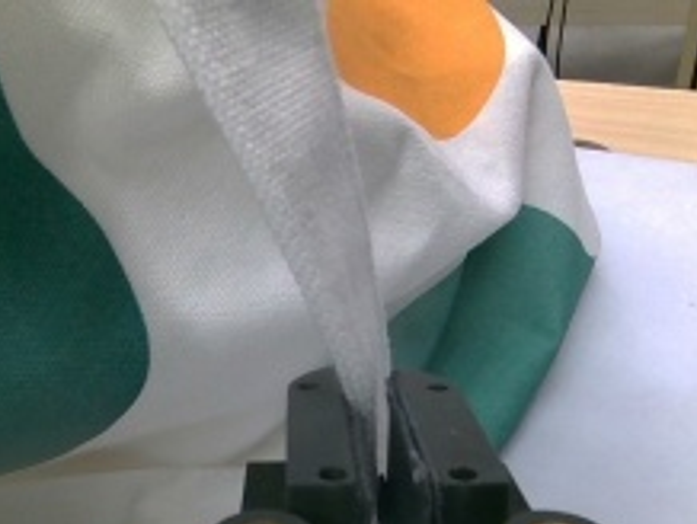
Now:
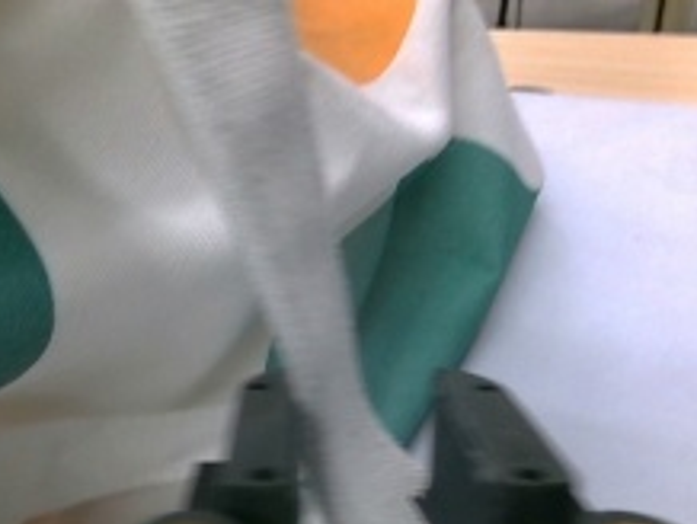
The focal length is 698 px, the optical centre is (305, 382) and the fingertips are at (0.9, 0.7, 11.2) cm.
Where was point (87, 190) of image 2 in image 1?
[185, 243]
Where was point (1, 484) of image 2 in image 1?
out of view
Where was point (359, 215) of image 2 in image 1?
[429, 282]
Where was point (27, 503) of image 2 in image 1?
out of view
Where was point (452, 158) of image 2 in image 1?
[520, 227]
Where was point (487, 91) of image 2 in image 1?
[558, 163]
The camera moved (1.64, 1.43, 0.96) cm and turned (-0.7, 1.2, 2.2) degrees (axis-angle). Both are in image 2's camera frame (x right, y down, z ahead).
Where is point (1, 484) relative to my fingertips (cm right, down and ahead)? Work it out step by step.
Match in image 1: out of view, so can't triangulate
Estimated depth ≈ 16.6 cm
Right of the camera = (x − centre x) × depth / focal length = (1 − 305) × 16.6 / 698 = -7.2 cm
Down from the camera = (y − centre y) × depth / focal length = (484 − 382) × 16.6 / 698 = 2.4 cm
Offset = (right, down, depth) − fingertips = (-7.2, 2.4, 16.6) − (0.9, 0.7, 11.2) = (-8.1, 1.7, 5.4) cm
Between the fingers? no
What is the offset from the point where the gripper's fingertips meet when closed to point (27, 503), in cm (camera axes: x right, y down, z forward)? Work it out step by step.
Match in image 1: out of view, so can't triangulate
Estimated depth ≈ 17.1 cm
Right of the camera = (x − centre x) × depth / focal length = (27 − 305) × 17.1 / 698 = -6.8 cm
Down from the camera = (y − centre y) × depth / focal length = (503 − 382) × 17.1 / 698 = 3.0 cm
Offset = (right, down, depth) − fingertips = (-6.8, 3.0, 17.1) − (0.9, 0.7, 11.2) = (-7.7, 2.3, 5.9) cm
Between the fingers? no
